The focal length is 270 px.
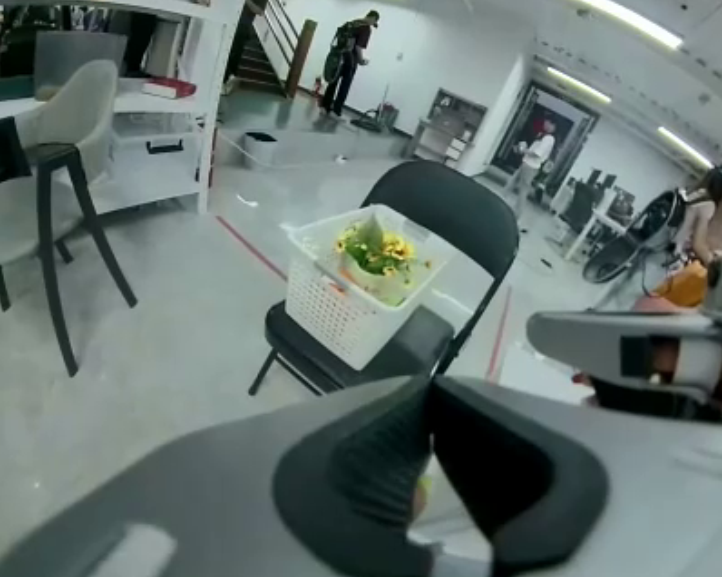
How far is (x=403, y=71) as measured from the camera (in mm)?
3642

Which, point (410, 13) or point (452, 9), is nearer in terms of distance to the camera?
point (452, 9)

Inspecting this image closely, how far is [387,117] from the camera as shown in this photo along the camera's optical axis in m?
3.972

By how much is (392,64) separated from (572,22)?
2905 mm

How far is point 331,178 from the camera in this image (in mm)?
2445

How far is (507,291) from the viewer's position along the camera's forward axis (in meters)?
1.832

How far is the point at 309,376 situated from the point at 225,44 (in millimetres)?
1712

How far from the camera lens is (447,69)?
3274 millimetres

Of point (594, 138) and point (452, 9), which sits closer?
point (452, 9)

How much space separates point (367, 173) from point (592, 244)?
10.479ft

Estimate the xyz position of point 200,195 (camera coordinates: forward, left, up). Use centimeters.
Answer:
(139.7, 89.7, 47.3)

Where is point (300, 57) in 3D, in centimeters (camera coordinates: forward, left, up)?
(331.8, 111.1, 340.6)

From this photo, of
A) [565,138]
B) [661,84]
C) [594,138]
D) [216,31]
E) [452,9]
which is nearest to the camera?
[216,31]

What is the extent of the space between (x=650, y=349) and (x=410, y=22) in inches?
212.02

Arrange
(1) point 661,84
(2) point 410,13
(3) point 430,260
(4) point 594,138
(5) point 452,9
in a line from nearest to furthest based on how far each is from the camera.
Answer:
(3) point 430,260, (1) point 661,84, (5) point 452,9, (2) point 410,13, (4) point 594,138

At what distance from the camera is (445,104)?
11.506ft

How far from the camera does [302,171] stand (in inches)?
93.31

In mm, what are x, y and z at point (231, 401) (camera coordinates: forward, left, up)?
(848, 412, -359)

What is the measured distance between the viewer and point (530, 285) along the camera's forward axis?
2.003 metres

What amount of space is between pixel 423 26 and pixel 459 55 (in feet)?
2.802

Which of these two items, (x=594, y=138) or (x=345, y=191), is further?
(x=594, y=138)

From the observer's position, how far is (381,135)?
361.3cm

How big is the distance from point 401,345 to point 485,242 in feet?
1.110
